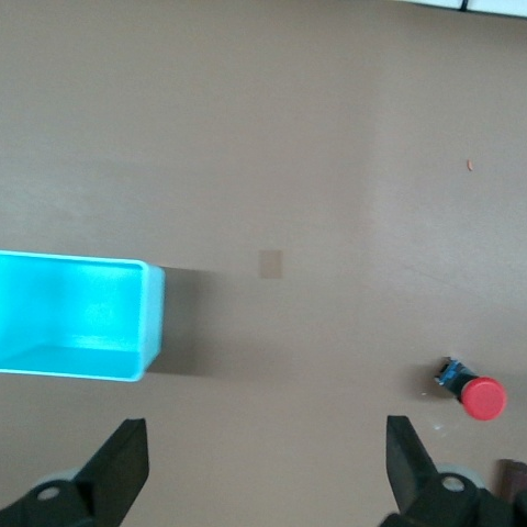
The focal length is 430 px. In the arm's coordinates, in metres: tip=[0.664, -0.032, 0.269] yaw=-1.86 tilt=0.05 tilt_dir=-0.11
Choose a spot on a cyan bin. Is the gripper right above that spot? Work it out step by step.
Cyan bin: pixel (63, 315)
Spot straight below the gripper: (288, 318)
Offset right in the picture ≈ -0.238 m
Offset up in the picture ≈ 0.006 m
Picture right, in the arm's axes = (cos(yaw), sin(yaw)) = (cos(-1.86), sin(-1.86)) = (-0.285, -0.958)
Picture up, in the arm's axes = (-sin(yaw), cos(yaw)) = (0.958, -0.285)
Move = offset right · picture right + offset up · picture up = -0.238 · (-0.285, -0.958) + 0.006 · (0.958, -0.285) = (0.074, 0.226) m
Target = tip + move = (0.664, -0.032) + (0.074, 0.226) = (0.738, 0.194) m
Distance to move = √(0.074² + 0.226²) = 0.238 m
Lined up (within 0.02 m)? 0.238 ≥ 0.02, so no
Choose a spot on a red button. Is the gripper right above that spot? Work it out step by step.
Red button: pixel (477, 395)
Spot straight below the gripper: (288, 318)
Offset right in the picture ≈ 0.164 m
Offset up in the picture ≈ -0.059 m
Picture right, in the arm's axes = (cos(yaw), sin(yaw)) = (cos(-1.86), sin(-1.86)) = (-0.285, -0.958)
Picture up, in the arm's axes = (-sin(yaw), cos(yaw)) = (0.958, -0.285)
Move = offset right · picture right + offset up · picture up = 0.164 · (-0.285, -0.958) + (-0.059) · (0.958, -0.285) = (-0.103, -0.140) m
Target = tip + move = (0.664, -0.032) + (-0.103, -0.140) = (0.561, -0.172) m
Distance to move = √((-0.103)² + (-0.140)²) = 0.174 m
Lined up (within 0.02 m)? 0.174 ≥ 0.02, so no
